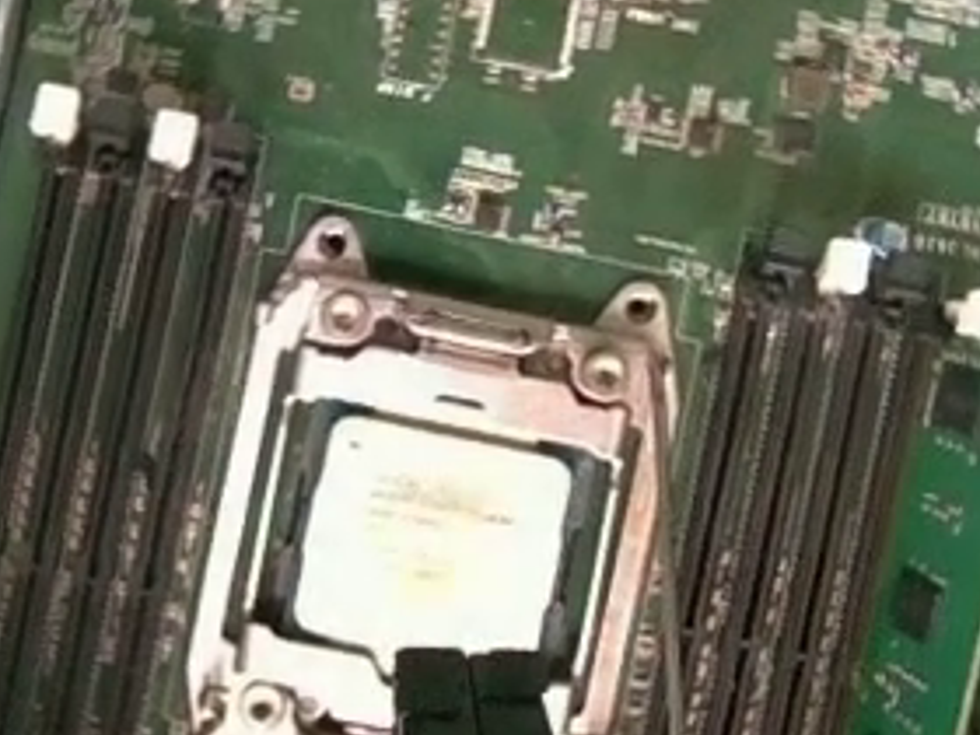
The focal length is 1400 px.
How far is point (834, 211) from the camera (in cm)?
24.7
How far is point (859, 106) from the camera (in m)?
0.25
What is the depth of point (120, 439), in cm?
24.3
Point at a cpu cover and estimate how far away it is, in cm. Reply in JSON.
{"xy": [470, 348], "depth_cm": 24.2}
